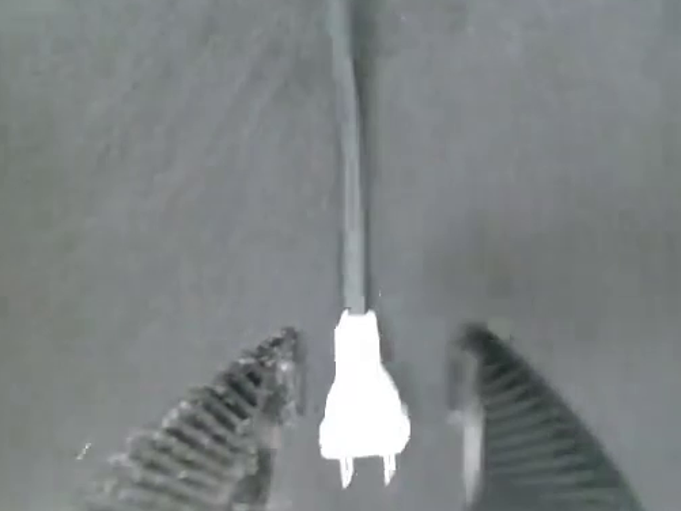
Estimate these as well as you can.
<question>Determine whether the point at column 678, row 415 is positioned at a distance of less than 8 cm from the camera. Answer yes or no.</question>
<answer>no</answer>
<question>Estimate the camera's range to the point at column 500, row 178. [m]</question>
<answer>0.150</answer>
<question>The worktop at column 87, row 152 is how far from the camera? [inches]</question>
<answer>5.9</answer>
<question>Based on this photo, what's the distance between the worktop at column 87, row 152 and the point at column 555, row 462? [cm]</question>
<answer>12.4</answer>
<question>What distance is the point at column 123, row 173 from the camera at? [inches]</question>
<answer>6.0</answer>
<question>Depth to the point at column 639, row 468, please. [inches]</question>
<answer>7.4</answer>
